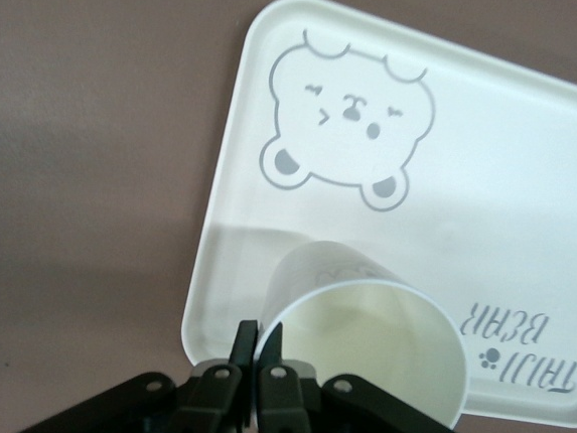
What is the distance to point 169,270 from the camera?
0.22m

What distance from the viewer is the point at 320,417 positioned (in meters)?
0.11

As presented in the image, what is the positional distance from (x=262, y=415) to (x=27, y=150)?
0.617 feet

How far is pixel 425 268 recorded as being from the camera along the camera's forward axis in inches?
9.91

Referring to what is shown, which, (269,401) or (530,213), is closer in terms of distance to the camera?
(269,401)

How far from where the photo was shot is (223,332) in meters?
0.23

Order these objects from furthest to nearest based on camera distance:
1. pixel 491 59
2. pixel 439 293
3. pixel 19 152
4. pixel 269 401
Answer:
pixel 439 293 → pixel 491 59 → pixel 19 152 → pixel 269 401

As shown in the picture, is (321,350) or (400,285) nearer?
(400,285)

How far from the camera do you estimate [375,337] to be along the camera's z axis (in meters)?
0.20

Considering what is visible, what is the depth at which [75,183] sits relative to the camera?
209mm

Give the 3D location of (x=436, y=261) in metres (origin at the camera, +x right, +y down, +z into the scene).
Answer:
(0.095, 0.029, 0.253)

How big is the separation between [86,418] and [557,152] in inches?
11.59

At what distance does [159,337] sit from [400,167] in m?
0.18

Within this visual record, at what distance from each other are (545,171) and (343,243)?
0.478ft

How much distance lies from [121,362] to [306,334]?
0.358ft

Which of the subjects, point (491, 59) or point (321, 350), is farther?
point (491, 59)

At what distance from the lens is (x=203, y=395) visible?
0.354 ft

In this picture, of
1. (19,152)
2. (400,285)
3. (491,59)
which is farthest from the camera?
(491,59)

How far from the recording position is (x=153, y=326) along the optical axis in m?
0.23

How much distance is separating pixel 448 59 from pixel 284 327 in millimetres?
184

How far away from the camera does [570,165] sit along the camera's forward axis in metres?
0.26

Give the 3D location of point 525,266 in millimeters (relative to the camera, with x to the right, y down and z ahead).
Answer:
(161, 34, 266)

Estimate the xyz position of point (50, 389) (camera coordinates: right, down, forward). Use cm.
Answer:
(-13.5, 9.8, 22.0)
